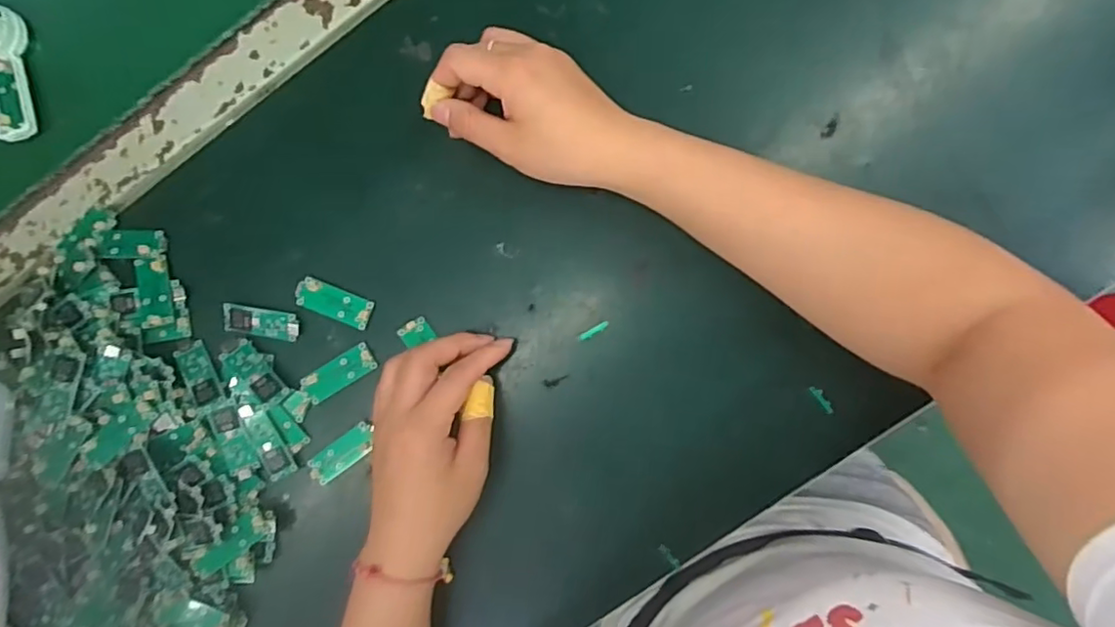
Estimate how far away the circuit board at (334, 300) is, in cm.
39.8
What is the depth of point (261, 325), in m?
0.398
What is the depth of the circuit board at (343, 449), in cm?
39.8
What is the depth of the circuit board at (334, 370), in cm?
39.5
